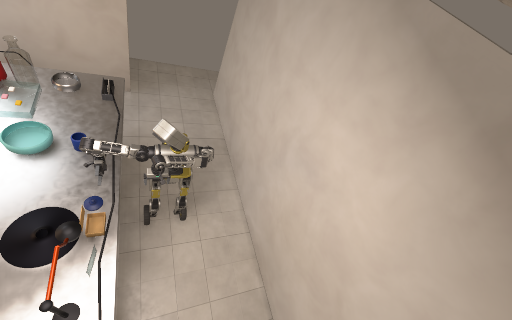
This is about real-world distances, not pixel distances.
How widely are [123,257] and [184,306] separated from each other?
74.1cm

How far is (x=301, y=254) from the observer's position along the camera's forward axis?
1.939 m

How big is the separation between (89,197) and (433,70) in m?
2.153

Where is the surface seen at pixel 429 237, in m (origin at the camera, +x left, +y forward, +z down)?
(-0.796, 1.076, 0.355)

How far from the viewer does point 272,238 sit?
2364mm

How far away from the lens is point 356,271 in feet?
4.739

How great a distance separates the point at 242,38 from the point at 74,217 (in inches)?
102.59

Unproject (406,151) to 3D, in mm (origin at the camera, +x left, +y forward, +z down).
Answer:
(-746, 1164, -42)

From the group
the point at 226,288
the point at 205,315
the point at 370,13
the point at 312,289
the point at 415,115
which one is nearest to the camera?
the point at 415,115

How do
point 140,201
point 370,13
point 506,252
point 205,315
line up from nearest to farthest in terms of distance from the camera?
1. point 506,252
2. point 370,13
3. point 205,315
4. point 140,201

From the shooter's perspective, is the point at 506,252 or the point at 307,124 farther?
the point at 307,124

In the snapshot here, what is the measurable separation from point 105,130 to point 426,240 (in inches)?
93.42

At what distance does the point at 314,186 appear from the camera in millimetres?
1783

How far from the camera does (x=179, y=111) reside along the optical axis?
3660 mm

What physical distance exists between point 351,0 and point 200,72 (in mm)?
3512

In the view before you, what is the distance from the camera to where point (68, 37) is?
276.1cm

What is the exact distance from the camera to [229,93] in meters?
3.433

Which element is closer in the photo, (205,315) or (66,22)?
(205,315)

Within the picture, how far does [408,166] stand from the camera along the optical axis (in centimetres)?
115.6

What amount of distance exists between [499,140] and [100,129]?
2.515m

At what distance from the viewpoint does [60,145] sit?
1.806 metres

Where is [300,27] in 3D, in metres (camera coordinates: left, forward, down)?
(-0.362, 1.910, -1.079)

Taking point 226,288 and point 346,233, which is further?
point 226,288
